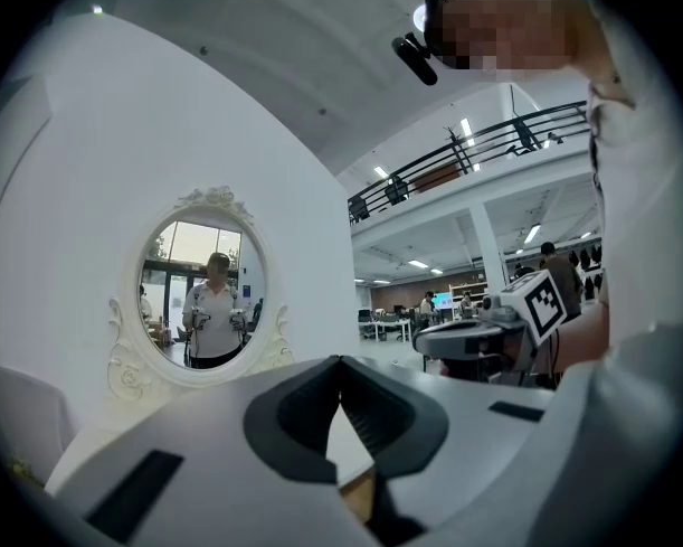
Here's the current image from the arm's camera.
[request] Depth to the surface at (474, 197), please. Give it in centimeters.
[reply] ~181.3 cm.
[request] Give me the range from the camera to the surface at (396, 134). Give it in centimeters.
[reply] ~315.1 cm.
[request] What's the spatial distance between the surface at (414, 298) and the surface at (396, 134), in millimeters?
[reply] ~4851 mm.
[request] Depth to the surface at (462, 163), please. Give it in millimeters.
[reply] ~2013 mm.
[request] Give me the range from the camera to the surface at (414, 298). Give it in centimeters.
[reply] ~554.3 cm.
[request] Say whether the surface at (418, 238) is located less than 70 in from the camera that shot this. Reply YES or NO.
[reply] NO.
